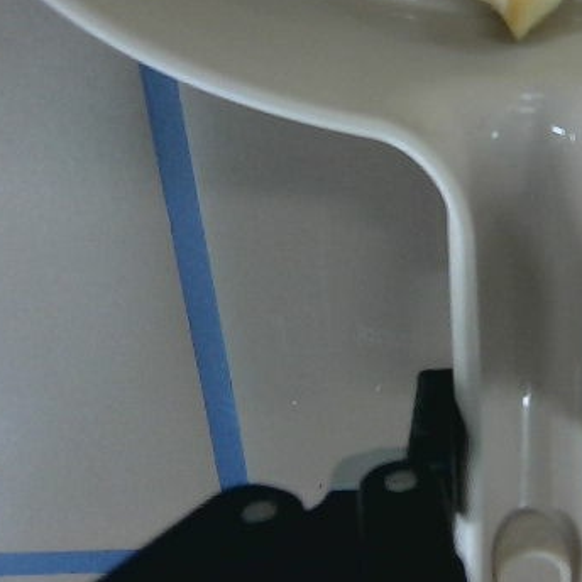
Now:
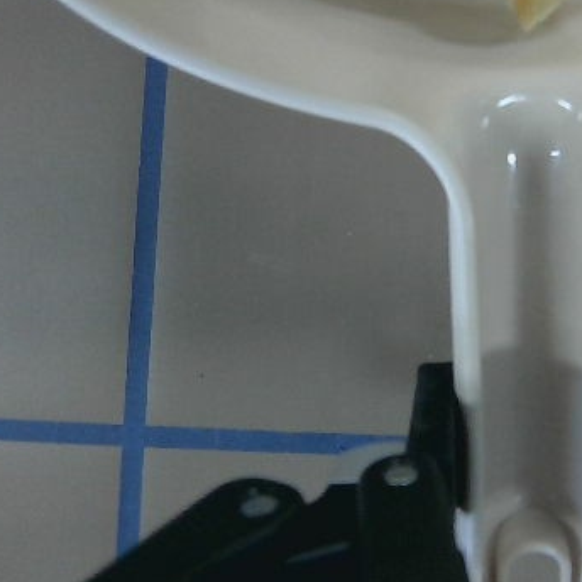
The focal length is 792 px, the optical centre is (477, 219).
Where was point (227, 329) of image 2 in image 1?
[344, 424]
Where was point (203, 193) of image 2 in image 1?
[273, 251]
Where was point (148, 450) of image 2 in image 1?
hidden
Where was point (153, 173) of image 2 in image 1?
[191, 229]
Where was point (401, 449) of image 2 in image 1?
on the gripper
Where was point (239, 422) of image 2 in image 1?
hidden
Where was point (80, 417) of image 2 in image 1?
hidden
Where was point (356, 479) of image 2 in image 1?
on the gripper
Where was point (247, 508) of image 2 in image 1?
on the gripper
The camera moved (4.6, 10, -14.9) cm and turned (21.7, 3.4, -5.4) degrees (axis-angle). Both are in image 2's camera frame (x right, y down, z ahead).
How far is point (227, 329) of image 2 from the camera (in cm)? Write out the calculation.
Match in image 1: (344, 424)
Lens distortion: small
Without the rotation = (344, 424) rotated by (-21.7, -3.4, 5.4) degrees = (224, 784)
Parallax in y = 784 − 329 = 455 px
Pixels from centre = 784 − 219 = 565 px
Depth = (focal length × move down − pixels from centre × move ahead) / parallax = (792 × 10 − 565 × (-14.9)) / 455 = (7920 − (-8418.5)) / 455 = 16338.5 / 455 = 35.9 cm
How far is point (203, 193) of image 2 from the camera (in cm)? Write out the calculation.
Match in image 1: (273, 251)
Lens distortion: small
Without the rotation = (273, 251) rotated by (-21.7, -3.4, 5.4) degrees = (183, 550)
Parallax in y = 550 − 193 = 357 px
Pixels from centre = 550 − 219 = 331 px
Depth = (focal length × move down − pixels from centre × move ahead) / parallax = (792 × 10 − 331 × (-14.9)) / 357 = (7920 − (-4931.9)) / 357 = 12851.9 / 357 = 36.0 cm
